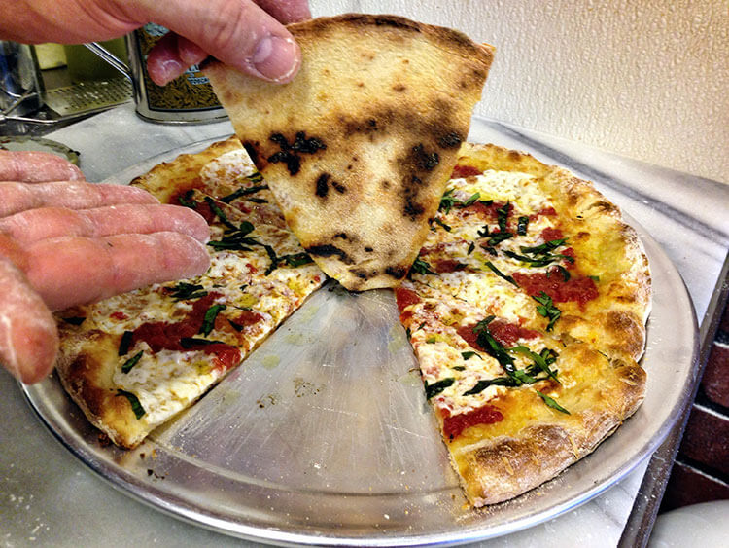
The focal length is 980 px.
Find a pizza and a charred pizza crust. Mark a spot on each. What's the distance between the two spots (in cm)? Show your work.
Pizza: pixel (460, 303), depth ≈ 59.7 cm
Charred pizza crust: pixel (361, 137), depth ≈ 57.9 cm
Gap in the image plane ≈ 11.6 cm
Depth gap = 59.7 − 57.9 = 1.8 cm
Distance = √(gap in the image plane² + depth gap²) = √(11.6² + 1.8²) = 11.7 cm
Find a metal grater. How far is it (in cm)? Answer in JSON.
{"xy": [88, 96], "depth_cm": 95.0}
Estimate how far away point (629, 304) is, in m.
0.56
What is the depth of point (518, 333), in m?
0.57
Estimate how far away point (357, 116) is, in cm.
57.4
